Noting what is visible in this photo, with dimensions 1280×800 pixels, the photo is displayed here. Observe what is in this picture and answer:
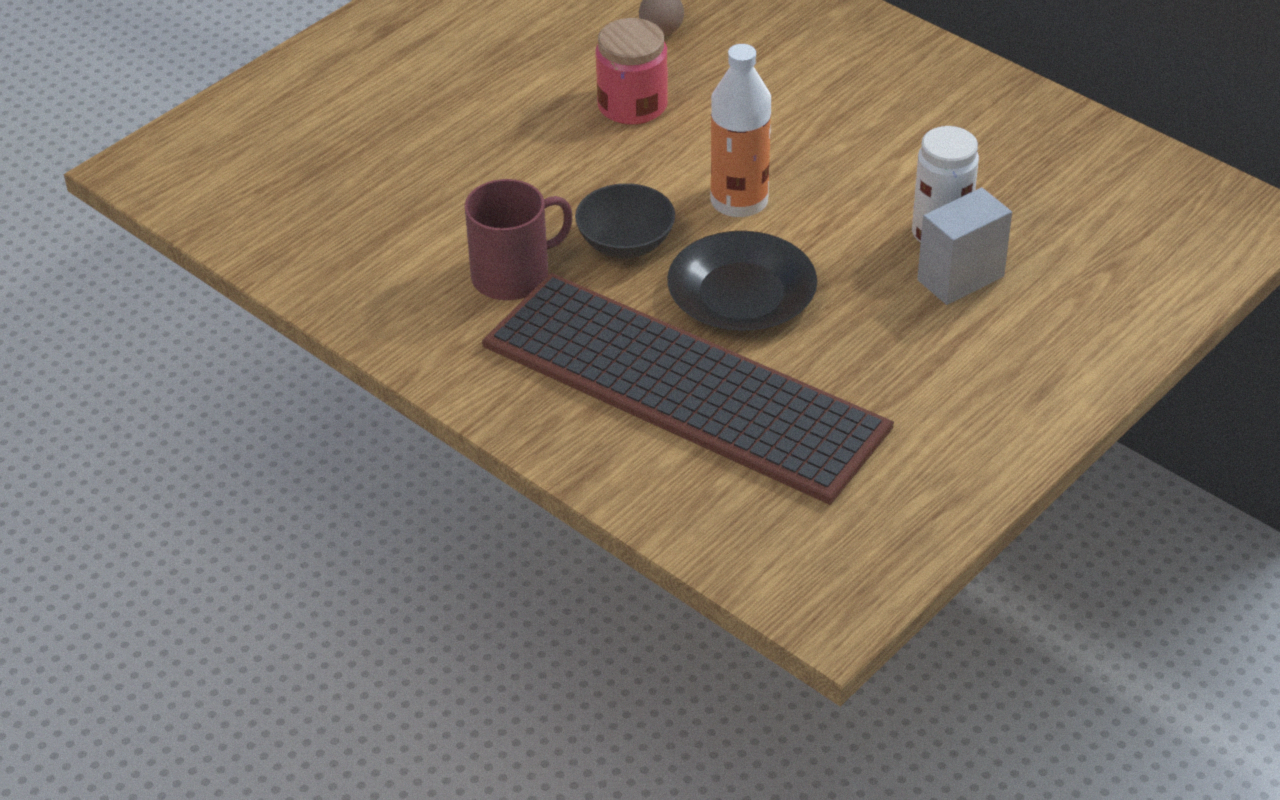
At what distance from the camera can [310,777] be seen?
116.23 inches

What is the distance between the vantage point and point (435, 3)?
298.8 centimetres

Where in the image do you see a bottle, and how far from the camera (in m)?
(740,137), 2.597 m

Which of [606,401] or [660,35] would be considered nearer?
[606,401]

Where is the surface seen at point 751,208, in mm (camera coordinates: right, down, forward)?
(128, -219, 2672)

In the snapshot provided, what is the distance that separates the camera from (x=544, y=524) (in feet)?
10.676

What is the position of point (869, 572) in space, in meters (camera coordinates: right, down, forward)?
(0.225, 0.169, 2.291)

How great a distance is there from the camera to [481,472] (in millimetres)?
3327

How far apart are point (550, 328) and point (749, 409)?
246mm

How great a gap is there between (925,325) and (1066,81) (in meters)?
0.644

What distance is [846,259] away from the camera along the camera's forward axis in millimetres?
2623

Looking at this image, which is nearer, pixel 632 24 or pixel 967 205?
pixel 967 205

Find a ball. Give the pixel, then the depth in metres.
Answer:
(663,14), 2.889 metres

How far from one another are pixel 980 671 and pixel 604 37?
97.0cm

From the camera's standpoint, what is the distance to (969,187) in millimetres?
2573

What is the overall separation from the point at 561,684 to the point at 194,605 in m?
0.519

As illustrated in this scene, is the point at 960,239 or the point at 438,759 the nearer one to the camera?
the point at 960,239

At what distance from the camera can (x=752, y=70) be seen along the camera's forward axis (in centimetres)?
256.6

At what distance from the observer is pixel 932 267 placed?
255.8 centimetres
